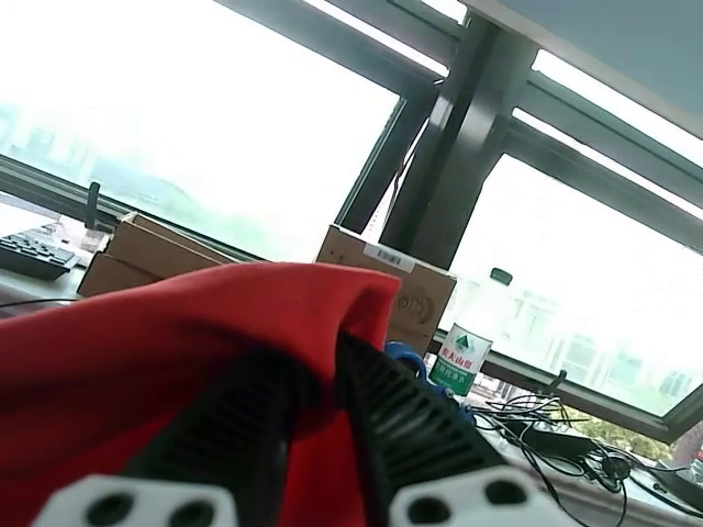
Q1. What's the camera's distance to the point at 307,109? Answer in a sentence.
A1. The point at 307,109 lies at roughly 0.827 meters from the camera.

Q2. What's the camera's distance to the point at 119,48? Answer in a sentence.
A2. The point at 119,48 lies at roughly 0.790 meters from the camera.

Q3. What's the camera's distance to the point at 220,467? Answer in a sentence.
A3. The point at 220,467 lies at roughly 0.085 meters from the camera.

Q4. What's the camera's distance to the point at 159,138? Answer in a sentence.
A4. The point at 159,138 lies at roughly 0.829 meters from the camera.

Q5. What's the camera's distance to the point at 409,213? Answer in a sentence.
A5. The point at 409,213 lies at roughly 0.715 meters from the camera.

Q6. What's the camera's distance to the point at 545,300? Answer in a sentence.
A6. The point at 545,300 lies at roughly 0.938 meters from the camera.

